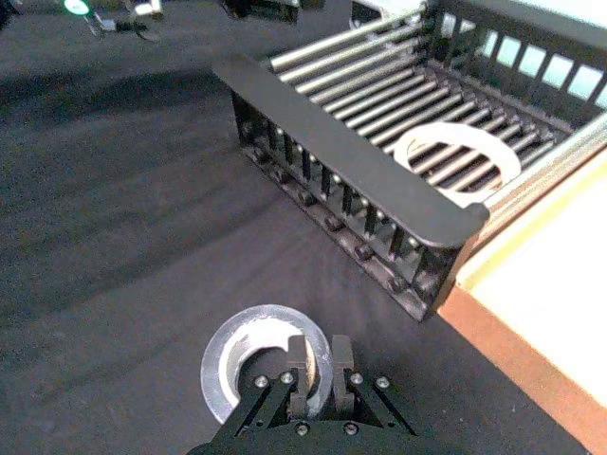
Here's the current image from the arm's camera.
Checking: how far is the spot at column 186, row 255 from my camera right now in millimetres? Leave out the unit.
265

Camera-to-spot at column 178, row 157 range in millimetres? Leave out the unit.
337

I want the one farther from the camera, the spot at column 378, row 37 or the spot at column 583, row 141.
spot at column 378, row 37

